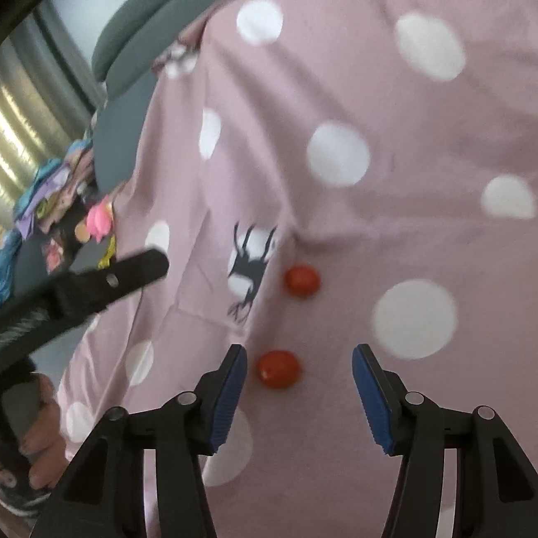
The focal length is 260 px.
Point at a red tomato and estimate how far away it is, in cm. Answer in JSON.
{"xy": [278, 368], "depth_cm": 17.8}
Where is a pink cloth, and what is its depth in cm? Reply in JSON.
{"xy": [441, 155], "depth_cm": 21.1}
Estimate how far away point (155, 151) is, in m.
0.32
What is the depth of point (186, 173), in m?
0.32
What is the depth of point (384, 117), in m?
0.21
